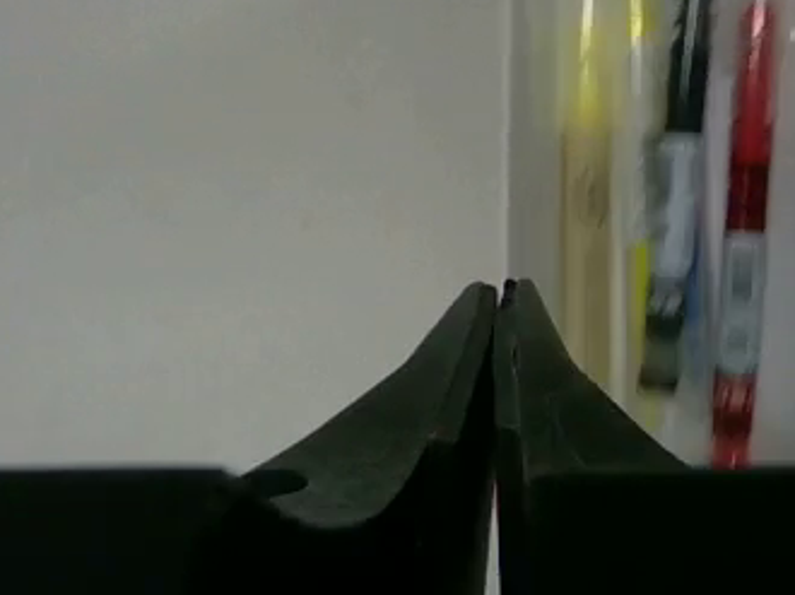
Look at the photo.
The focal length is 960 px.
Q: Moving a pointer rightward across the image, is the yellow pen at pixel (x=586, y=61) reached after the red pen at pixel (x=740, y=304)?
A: no
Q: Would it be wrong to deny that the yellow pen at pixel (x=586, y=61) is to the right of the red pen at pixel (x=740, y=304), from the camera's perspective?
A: no
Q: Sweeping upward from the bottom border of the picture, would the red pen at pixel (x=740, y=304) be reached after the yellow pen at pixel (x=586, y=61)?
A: no
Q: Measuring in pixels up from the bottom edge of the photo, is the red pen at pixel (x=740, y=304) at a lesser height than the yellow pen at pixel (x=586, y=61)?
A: yes
